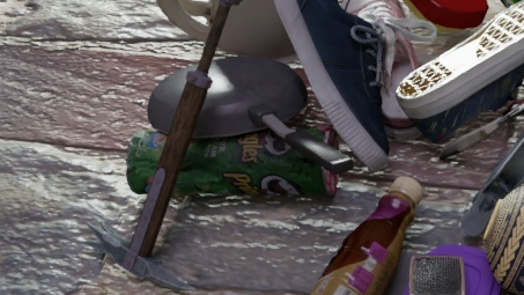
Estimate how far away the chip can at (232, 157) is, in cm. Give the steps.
Edge pixels: (125, 175), (338, 176)
Physical size across the line of sight ≈ 22.7 cm
Apparent size = √((338 - 125)² + (176 - 175)²) = 213 px
Focal length ≈ 1060 px
Depth = focal length · physical size / apparent size = 1060 · 22.7 / 213 = 113.0 cm
